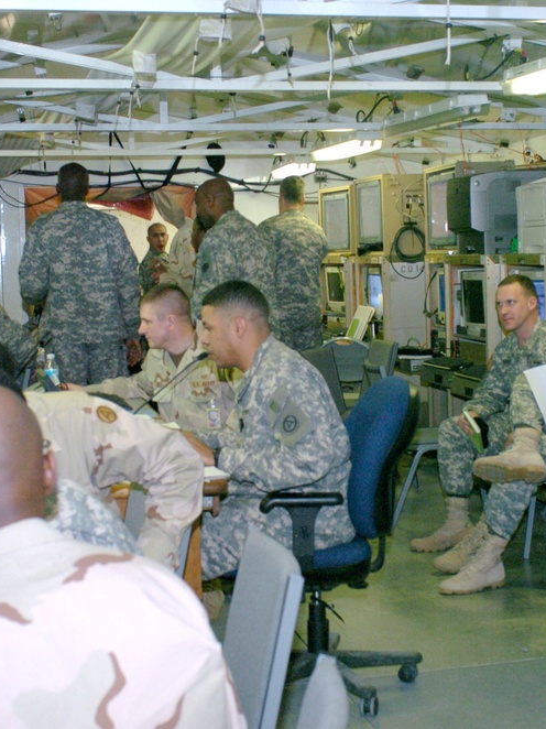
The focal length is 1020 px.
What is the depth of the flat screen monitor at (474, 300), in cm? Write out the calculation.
Edges: (472, 271), (473, 323)
True span ≈ 34.9 cm
Span in the image = √((473 - 472)² + (323 - 271)²) = 52 px
Depth = focal length · true span / span in the image = 1020 · 34.9 / 52 = 684.6 cm
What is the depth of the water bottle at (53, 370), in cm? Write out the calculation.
Edges: (47, 353), (55, 387)
True span ≈ 13.9 cm
Span in the image = √((55 - 47)² + (387 - 353)²) = 35 px
Depth = focal length · true span / span in the image = 1020 · 13.9 / 35 = 405.1 cm
